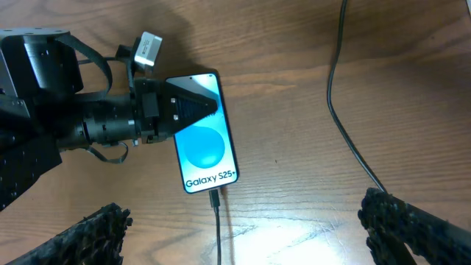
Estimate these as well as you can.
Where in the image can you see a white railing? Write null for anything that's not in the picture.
null
